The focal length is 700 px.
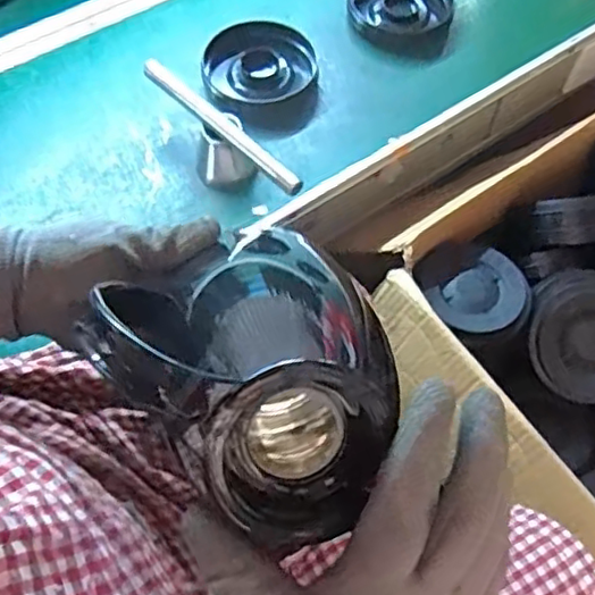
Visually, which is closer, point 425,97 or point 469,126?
point 425,97

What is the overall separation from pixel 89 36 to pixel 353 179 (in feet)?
1.103

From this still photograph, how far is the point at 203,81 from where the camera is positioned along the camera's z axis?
758mm

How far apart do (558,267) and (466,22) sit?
30.7 centimetres

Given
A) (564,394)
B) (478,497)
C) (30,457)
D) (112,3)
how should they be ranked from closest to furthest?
(478,497) < (30,457) < (564,394) < (112,3)

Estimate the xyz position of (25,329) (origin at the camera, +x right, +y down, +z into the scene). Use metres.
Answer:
(-0.155, 0.018, 0.409)

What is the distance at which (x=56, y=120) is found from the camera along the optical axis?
2.393 ft

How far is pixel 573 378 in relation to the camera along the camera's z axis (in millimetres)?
699

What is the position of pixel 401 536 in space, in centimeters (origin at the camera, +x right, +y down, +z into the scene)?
(4.0, 9.1, 26.8)

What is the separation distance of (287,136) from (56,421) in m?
0.384

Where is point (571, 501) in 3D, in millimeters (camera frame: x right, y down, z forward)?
(227, 168, 573)

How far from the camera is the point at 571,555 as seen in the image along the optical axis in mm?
454

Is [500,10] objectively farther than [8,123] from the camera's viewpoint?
Yes

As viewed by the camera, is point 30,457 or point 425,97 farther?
point 425,97

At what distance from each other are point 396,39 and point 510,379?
0.409 meters

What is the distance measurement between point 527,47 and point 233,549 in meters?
0.703

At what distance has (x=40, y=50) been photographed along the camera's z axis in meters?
0.786

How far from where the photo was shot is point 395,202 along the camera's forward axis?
35.09 inches

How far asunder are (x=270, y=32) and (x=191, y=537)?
599 mm

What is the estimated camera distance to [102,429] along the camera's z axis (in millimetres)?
485

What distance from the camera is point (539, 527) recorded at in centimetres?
47.1

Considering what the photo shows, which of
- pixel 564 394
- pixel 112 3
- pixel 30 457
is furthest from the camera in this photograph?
pixel 112 3

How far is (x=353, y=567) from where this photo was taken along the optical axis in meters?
0.271
